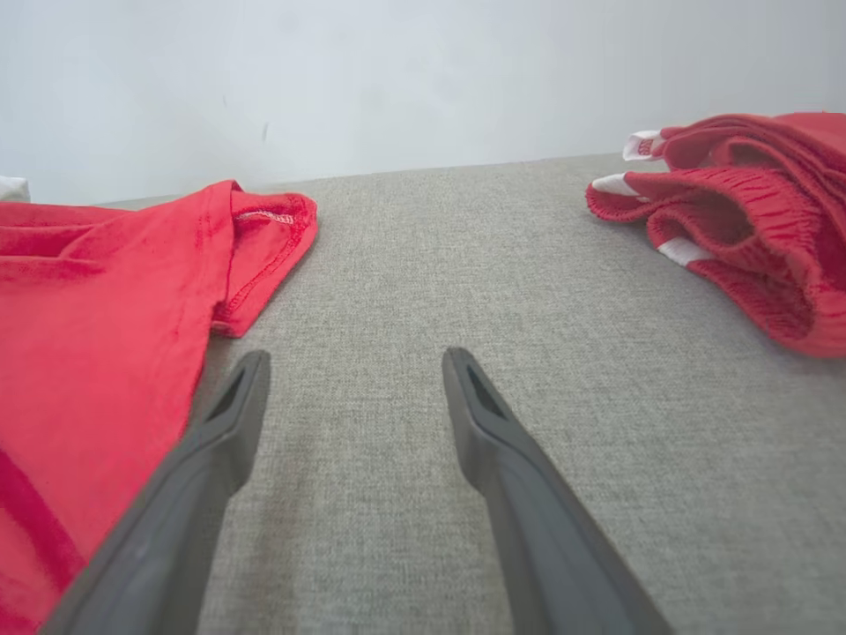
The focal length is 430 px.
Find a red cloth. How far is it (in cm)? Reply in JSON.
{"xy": [796, 192], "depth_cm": 14.0}
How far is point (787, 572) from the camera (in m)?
0.098
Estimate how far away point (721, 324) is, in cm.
15.7
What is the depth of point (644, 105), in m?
0.445
